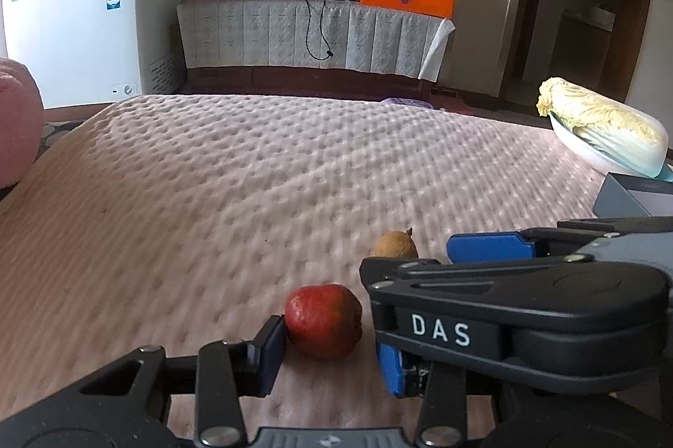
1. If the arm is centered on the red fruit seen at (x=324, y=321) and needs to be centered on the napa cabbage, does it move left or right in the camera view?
right
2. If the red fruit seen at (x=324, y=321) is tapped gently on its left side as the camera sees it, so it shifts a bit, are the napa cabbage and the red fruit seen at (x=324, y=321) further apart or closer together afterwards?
closer together
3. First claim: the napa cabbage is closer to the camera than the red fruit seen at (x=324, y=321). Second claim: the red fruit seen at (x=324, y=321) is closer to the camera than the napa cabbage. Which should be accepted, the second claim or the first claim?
the second claim
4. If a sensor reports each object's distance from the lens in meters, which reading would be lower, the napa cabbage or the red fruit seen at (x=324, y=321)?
the red fruit
